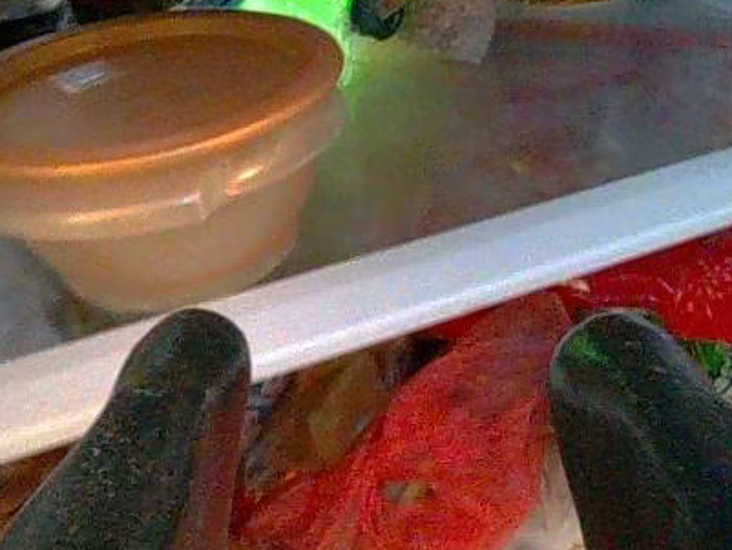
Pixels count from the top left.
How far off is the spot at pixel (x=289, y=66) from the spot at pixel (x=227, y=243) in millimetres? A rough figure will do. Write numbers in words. Seventy-three millimetres.
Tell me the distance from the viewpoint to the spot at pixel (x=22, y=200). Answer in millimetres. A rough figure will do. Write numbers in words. Two hundred eight millimetres.
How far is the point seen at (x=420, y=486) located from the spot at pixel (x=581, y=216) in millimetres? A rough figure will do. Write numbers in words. One hundred forty-three millimetres.
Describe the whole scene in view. A gripper with two dark fingers is in front of what looks like the inside of a fridge, with a clear shelf that has a white front edge. A lidded tub sits on the shelf, and red netting or plastic and other items are below it. A bright green glow shows near the top.
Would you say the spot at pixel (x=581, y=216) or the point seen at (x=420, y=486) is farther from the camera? The point seen at (x=420, y=486).
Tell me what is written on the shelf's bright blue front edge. The edge is white, with no visible writing.
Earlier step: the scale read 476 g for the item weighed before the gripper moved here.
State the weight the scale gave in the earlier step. 476 g
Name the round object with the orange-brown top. It is a plastic tub with a lid.
